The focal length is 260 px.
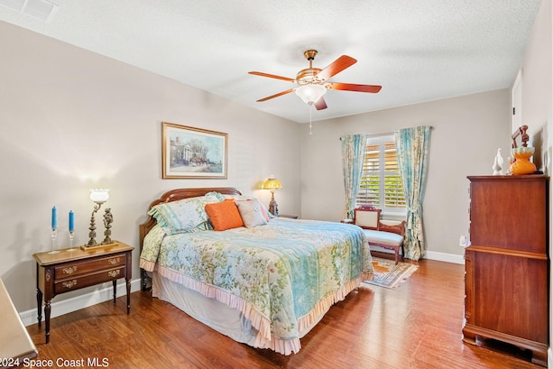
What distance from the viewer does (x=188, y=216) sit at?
122 inches

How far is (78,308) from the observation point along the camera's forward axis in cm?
269

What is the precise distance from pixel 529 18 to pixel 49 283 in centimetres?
461

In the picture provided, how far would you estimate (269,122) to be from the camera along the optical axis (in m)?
5.25

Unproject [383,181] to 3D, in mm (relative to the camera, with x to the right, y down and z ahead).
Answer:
(2051, -50, 5008)

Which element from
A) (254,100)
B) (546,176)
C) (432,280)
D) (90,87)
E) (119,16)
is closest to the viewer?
(546,176)

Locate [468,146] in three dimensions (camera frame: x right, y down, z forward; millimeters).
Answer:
(3058, -602, 4183)

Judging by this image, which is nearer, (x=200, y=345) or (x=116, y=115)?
(x=200, y=345)

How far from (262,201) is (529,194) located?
378cm

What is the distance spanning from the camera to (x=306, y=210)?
6.09 meters

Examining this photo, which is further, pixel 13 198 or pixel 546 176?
pixel 13 198

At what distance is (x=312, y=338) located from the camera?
7.21 ft

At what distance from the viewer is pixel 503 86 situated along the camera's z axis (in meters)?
3.81

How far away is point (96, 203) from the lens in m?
2.79

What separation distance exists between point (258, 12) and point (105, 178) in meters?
2.36

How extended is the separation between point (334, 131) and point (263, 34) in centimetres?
342

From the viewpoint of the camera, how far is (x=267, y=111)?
5.11 metres

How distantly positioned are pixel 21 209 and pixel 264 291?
2.37 m

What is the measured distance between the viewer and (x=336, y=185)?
5.59 meters

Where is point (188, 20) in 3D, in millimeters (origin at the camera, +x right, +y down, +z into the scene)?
(-759, -1422, 2275)

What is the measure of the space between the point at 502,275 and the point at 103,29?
158 inches

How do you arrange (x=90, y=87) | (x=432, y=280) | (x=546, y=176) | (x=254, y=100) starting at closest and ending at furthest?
1. (x=546, y=176)
2. (x=90, y=87)
3. (x=432, y=280)
4. (x=254, y=100)

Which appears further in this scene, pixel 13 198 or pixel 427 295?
pixel 427 295
